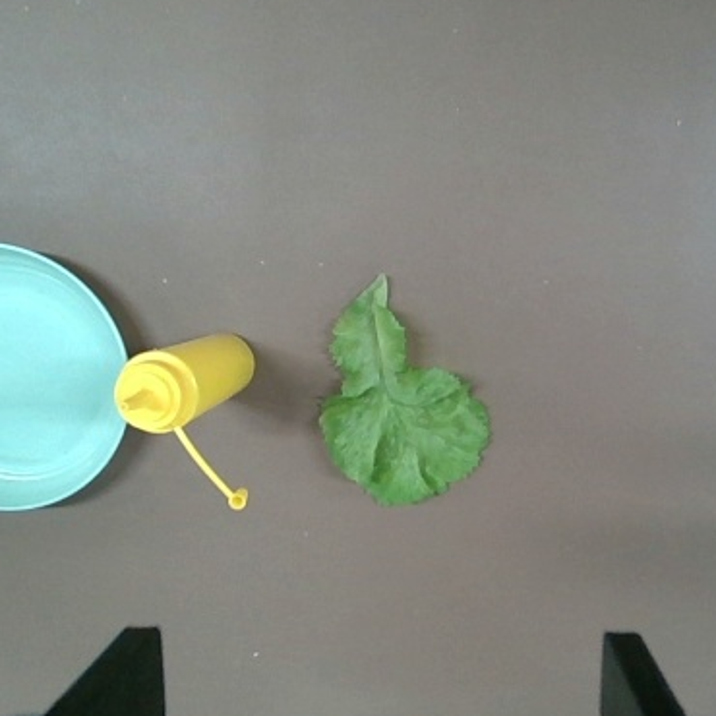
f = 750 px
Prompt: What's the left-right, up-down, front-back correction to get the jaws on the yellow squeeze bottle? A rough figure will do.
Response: left: 134 millimeters, up: 26 millimeters, forward: 258 millimeters

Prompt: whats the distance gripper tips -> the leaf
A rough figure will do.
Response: 399 millimeters

